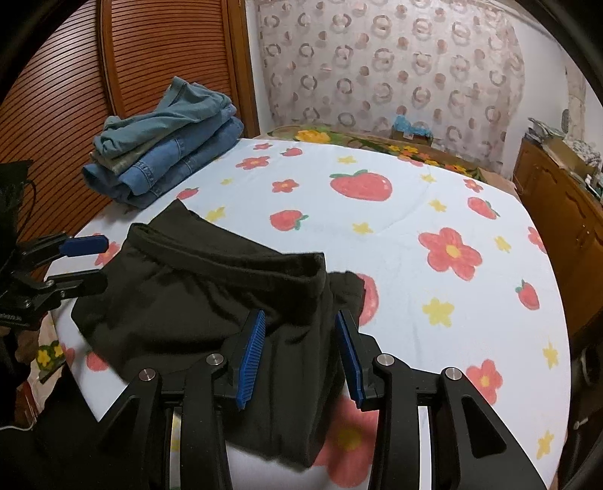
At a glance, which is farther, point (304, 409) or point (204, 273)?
point (204, 273)

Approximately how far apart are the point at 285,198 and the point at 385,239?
0.389 ft

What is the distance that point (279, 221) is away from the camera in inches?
8.96

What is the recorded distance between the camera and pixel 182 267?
16.1cm

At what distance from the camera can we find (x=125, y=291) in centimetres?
14.2

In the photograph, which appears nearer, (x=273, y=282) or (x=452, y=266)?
(x=273, y=282)

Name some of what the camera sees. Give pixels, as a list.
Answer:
- slatted wooden door (75, 94)

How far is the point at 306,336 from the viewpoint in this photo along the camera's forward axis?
0.12 metres

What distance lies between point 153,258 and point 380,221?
0.20 metres

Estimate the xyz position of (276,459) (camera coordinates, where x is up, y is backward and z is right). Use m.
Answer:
(-0.100, -0.088, -0.010)

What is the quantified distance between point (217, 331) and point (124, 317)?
78 mm

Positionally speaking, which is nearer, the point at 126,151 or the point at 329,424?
the point at 329,424

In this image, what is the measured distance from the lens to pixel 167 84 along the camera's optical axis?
63.3 centimetres

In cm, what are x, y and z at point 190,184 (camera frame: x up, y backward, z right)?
(10.9, -30.6, -15.2)

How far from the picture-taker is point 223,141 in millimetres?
351

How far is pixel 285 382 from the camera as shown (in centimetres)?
10.6

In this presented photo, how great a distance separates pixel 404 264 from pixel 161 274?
188 mm

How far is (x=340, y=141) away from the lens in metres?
1.07
